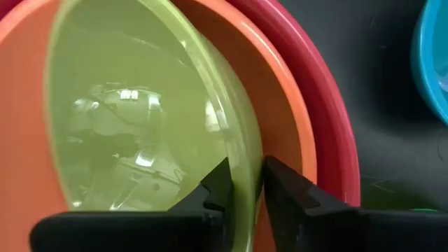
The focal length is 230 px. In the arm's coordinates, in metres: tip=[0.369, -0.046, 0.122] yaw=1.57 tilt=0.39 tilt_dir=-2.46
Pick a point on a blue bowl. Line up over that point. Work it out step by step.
Blue bowl: pixel (430, 43)
Spot straight below the gripper: (246, 165)
Error right in the picture ~ 0.108 m
Error up in the picture ~ 0.072 m
Picture right, in the arm's axes = (cos(yaw), sin(yaw)) = (cos(1.57), sin(1.57)) = (0.001, 1.000)
Picture up, in the arm's axes = (-sin(yaw), cos(yaw)) = (-1.000, 0.001)
Move = error right * picture right + error up * picture up = 0.108 * (0.001, 1.000) + 0.072 * (-1.000, 0.001) = (-0.072, 0.108) m
New position = tip + move = (0.369, -0.046) + (-0.072, 0.108) = (0.297, 0.062) m
Length of the move = sqrt((-0.072)**2 + 0.108**2) = 0.130 m
Lined up before the move (within 0.02 m)? 0.130 >= 0.02, so no
